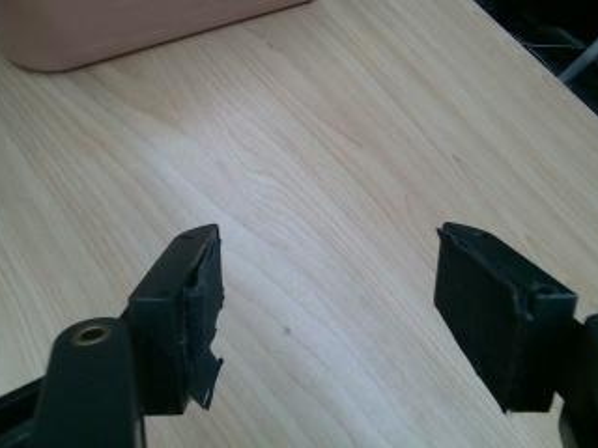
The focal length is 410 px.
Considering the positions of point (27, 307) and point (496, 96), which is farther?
point (496, 96)

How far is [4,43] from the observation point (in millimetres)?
221

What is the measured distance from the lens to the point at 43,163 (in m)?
0.213

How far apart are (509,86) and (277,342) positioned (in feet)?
1.024

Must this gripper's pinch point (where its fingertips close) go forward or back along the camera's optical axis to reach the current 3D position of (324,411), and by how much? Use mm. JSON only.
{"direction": "forward", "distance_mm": 82}

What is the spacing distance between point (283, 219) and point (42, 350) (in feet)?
0.437

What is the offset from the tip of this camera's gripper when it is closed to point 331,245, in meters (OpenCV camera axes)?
(0.011, 0.006, 0.125)

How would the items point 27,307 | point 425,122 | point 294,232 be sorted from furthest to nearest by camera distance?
point 425,122
point 294,232
point 27,307

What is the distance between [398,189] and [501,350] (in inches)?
8.03

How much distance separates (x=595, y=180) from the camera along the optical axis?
332 millimetres

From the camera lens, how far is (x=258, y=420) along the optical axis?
18.5 cm

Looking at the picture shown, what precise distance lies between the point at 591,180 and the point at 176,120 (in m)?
0.325

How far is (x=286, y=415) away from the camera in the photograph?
7.45 inches

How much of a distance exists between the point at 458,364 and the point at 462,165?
146mm

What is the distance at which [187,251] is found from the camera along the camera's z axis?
8.6 cm

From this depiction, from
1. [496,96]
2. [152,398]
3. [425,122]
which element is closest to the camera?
[152,398]

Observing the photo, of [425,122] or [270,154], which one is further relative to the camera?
[425,122]

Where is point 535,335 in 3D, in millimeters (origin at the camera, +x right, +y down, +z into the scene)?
(40, 19, 69)

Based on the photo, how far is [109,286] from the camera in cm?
19.4

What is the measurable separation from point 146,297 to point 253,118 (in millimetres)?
214

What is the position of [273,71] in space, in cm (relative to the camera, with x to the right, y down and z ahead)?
(-1.8, -10.9, 29.0)

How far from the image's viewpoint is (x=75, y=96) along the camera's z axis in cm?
23.7

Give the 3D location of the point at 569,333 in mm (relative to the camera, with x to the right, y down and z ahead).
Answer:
(46, 19, 69)

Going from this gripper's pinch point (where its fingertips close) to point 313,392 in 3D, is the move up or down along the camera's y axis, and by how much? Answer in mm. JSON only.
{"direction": "down", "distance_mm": 76}

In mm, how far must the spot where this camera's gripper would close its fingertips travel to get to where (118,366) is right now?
66

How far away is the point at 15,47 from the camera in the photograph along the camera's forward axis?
220 mm
